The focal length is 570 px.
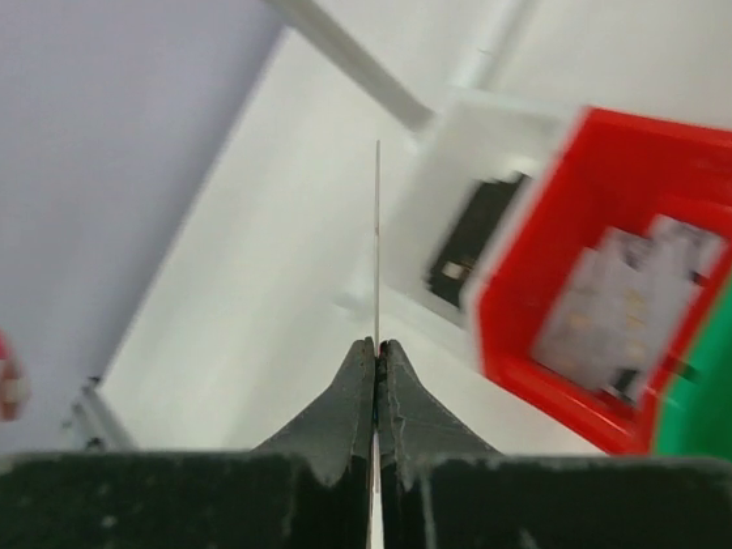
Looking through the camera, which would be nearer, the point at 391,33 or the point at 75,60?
the point at 391,33

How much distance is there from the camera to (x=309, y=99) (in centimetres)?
70.3

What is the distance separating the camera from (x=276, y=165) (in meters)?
0.699

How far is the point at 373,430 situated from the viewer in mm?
89

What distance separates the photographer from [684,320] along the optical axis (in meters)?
0.263

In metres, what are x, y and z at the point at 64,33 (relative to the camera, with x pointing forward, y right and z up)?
(0.697, -0.364, 0.292)

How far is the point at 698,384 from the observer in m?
0.252

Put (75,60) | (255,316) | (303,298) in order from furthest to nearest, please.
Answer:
(75,60), (255,316), (303,298)

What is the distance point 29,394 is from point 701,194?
33.31 inches

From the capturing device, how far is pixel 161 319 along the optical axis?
0.746 metres

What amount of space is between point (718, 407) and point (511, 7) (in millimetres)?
396

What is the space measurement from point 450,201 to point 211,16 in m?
0.525

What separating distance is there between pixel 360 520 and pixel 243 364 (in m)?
0.565

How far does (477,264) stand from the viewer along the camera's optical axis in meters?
0.431

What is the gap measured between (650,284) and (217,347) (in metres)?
0.462

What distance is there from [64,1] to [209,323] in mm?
422

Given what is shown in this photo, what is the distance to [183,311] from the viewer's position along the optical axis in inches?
28.23

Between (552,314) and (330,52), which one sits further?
(330,52)

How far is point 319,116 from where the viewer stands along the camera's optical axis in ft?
2.215

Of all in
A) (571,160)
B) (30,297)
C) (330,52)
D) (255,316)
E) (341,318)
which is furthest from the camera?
(30,297)

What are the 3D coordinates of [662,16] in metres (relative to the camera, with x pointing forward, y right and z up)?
(0.418, 0.222, 0.194)

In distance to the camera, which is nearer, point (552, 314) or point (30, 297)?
point (552, 314)

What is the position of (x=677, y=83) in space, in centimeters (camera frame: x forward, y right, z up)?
(39.0, 21.9, 13.4)
